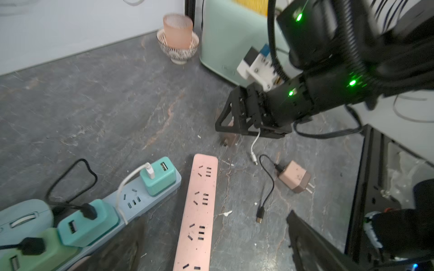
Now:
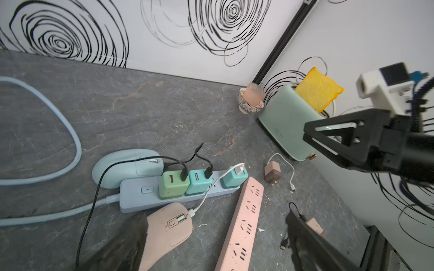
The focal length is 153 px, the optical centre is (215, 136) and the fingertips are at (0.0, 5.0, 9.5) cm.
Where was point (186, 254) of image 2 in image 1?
out of view
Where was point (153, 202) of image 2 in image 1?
out of view
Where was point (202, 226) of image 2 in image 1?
[141, 259]
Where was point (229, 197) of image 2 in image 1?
[175, 196]
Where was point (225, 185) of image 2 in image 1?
[150, 194]
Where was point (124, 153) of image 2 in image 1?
out of view
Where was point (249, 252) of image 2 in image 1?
[206, 265]
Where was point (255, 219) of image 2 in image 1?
[209, 213]
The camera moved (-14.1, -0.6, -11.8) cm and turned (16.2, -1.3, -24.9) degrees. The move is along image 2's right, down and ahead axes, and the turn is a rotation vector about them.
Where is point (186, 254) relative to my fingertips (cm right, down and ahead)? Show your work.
Same point in image 1: out of view, so can't triangulate
Estimated depth ≈ 24.6 cm
Right of the camera ≈ -4.7 cm
Down from the camera ≈ 17.8 cm
From the fingertips = (right, down, depth) - fingertips = (-4.7, 17.8, 24.6) - (0.0, 5.0, 9.5) = (-4.7, 12.8, 15.1) cm
Between the fingers? no
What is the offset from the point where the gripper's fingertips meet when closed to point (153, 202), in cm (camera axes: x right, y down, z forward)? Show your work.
Same point in image 1: out of view, so can't triangulate
Estimated depth ≈ 24.4 cm
Right of the camera ≈ -9.9 cm
Down from the camera ≈ 10.0 cm
From the fingertips = (right, down, depth) - fingertips = (-9.9, 10.0, 24.4) - (0.0, 5.0, 9.5) = (-9.9, 5.0, 14.9) cm
Between the fingers? no
